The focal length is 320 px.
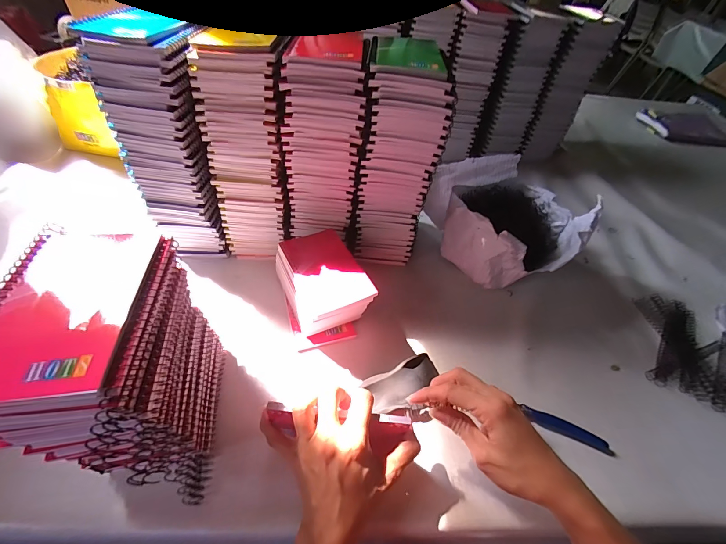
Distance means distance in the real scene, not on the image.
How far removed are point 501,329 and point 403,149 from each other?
28.3 cm

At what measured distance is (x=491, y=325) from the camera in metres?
0.465

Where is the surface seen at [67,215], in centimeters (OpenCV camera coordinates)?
(-53.2, -10.2, 58.2)

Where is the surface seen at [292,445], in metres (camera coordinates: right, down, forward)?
(-0.064, 0.156, 0.292)

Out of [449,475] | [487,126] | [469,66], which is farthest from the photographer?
[487,126]

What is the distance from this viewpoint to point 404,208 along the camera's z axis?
1.502 ft

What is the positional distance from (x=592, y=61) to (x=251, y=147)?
72.2cm

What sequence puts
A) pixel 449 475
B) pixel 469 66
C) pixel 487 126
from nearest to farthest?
1. pixel 449 475
2. pixel 469 66
3. pixel 487 126

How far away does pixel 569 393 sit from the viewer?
1.332 feet

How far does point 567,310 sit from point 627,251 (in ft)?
0.736

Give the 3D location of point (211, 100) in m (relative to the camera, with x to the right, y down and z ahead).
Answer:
(-0.170, -0.194, 0.364)

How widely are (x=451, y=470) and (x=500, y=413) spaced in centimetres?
12.2

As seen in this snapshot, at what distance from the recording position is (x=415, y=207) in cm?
45.7

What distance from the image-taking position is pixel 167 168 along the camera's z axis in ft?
1.338

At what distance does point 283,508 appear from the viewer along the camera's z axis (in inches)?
12.37

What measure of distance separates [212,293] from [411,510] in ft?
1.186

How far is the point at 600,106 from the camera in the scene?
3.685 feet

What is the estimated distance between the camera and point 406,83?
0.341 metres

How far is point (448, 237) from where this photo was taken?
20.97 inches

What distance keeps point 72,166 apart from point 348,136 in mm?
603

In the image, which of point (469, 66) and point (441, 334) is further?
point (469, 66)

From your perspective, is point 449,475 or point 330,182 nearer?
point 449,475

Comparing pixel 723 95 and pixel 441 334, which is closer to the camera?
pixel 441 334
